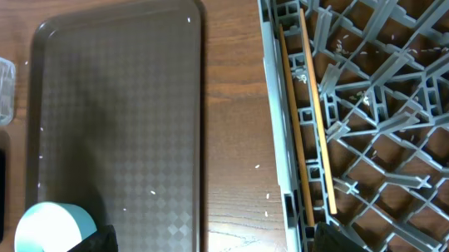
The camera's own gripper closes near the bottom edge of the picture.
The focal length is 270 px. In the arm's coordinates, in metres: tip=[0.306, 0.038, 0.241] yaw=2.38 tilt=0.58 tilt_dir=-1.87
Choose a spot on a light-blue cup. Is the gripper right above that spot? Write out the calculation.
Light-blue cup: at (56, 224)
Where the gripper would land: (275, 194)
Gap right in the picture ≈ -0.329 m
Gap up in the picture ≈ -0.058 m
Picture right, in the arm's axes = (cos(yaw), sin(yaw)) = (cos(2.38), sin(2.38)) = (-0.724, 0.690)
Picture up, in the arm's axes = (-sin(yaw), cos(yaw)) = (-0.690, -0.724)
Move = gap right * picture right + gap up * picture up = -0.329 * (-0.724, 0.690) + (-0.058) * (-0.690, -0.724) = (0.278, -0.185) m
Target = tip + move = (0.306, 0.038) + (0.278, -0.185) = (0.584, -0.147) m
Distance to move = sqrt(0.278^2 + (-0.185)^2) = 0.334 m
Lined up (within 0.02 m)? 0.334 >= 0.02, so no
